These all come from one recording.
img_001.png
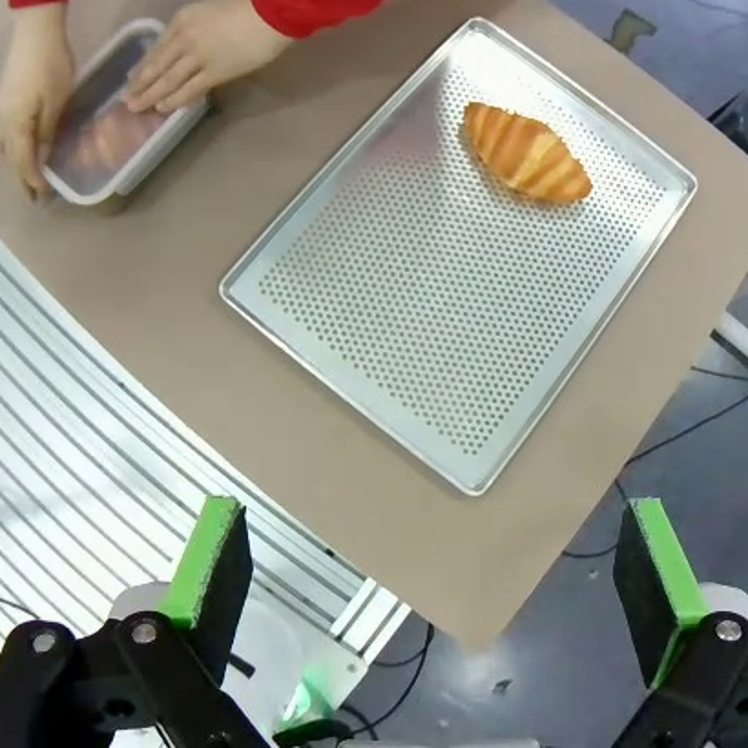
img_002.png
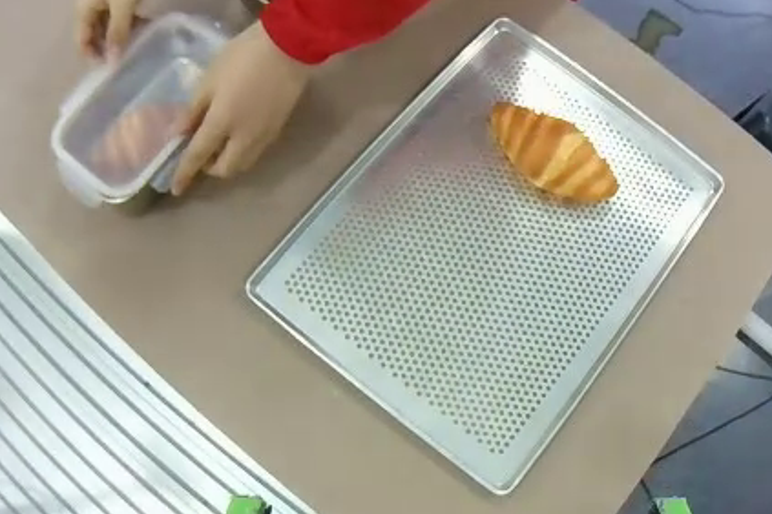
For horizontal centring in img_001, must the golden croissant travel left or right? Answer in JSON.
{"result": "left"}
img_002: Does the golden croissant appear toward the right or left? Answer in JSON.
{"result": "right"}
